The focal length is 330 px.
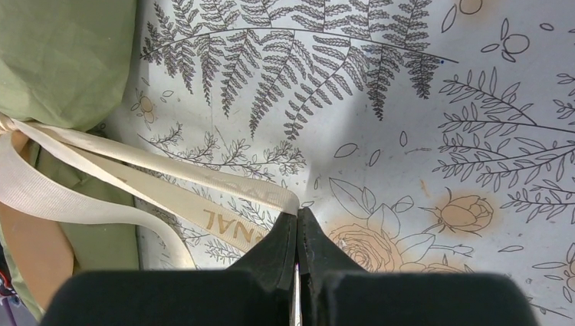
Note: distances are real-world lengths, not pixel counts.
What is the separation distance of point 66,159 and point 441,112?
178 mm

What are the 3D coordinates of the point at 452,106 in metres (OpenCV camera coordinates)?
(0.061, -0.021, 0.120)

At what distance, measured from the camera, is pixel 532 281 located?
0.414ft

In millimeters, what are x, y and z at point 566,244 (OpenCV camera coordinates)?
(103, 30, 115)

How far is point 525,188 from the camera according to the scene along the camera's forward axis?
11.7 cm

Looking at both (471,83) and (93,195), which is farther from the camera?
(93,195)

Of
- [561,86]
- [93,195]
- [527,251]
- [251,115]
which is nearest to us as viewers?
[561,86]

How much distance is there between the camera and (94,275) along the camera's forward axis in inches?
1.36

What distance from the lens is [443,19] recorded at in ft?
0.368

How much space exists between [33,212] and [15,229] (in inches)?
0.62

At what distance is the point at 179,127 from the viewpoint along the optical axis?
0.197 m

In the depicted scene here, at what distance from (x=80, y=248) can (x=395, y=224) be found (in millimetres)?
177

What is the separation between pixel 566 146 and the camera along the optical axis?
0.106m

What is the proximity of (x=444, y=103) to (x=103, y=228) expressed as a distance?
0.674 feet

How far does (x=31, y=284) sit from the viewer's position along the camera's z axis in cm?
17.7

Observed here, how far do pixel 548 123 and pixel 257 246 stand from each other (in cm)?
10.4

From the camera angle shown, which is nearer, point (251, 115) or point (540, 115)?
point (540, 115)

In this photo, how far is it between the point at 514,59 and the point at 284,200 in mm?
100

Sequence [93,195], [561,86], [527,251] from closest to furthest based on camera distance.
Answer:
[561,86], [527,251], [93,195]

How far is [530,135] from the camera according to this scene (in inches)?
4.34

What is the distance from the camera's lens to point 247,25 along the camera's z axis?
0.151 metres

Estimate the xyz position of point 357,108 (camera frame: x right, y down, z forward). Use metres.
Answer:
(0.029, -0.023, 0.139)
